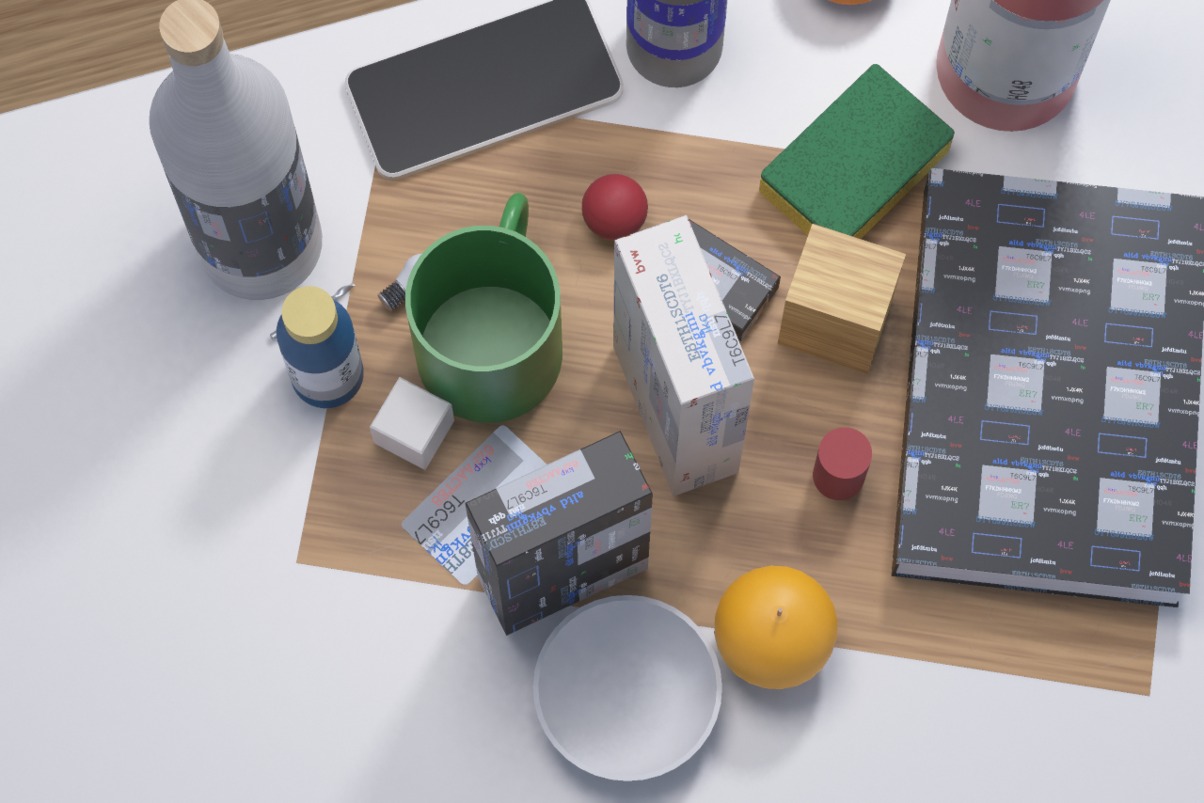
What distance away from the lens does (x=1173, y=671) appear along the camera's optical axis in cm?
160.4

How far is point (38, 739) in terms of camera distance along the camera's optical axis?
5.223ft

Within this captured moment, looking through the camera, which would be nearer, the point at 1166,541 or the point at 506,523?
the point at 506,523

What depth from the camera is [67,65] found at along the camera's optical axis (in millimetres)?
2716

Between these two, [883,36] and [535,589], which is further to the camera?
[883,36]

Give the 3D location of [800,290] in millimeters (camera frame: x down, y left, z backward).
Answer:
(-64, -113, -1592)

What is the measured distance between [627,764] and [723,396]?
23.3 centimetres

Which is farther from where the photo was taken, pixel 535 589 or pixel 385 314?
pixel 385 314

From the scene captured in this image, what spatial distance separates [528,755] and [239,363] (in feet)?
0.96

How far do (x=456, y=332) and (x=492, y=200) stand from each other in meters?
0.09

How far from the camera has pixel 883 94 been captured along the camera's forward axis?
1.68 metres

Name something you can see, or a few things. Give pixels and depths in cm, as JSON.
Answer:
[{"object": "bottle", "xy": [319, 348], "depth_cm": 156.7}, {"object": "block", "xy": [840, 298], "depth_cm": 159.1}]

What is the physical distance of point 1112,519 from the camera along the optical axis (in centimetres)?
159.6

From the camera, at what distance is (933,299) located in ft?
5.37

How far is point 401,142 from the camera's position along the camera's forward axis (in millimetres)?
1695

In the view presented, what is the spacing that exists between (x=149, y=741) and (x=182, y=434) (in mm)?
183

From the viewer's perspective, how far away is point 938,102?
5.618 ft

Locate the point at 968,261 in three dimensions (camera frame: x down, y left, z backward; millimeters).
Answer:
(-82, -216, -1644)
